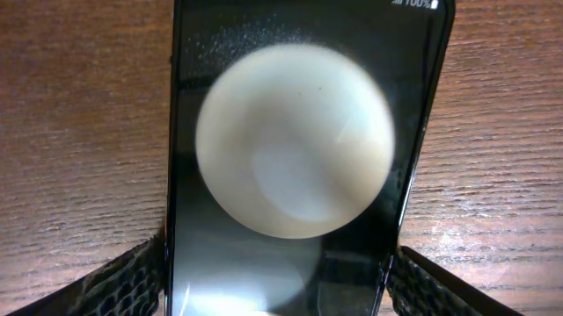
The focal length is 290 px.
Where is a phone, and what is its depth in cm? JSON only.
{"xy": [243, 272], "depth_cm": 9.6}
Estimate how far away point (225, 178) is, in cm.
8.8
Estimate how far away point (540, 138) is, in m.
0.087
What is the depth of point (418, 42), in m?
0.080
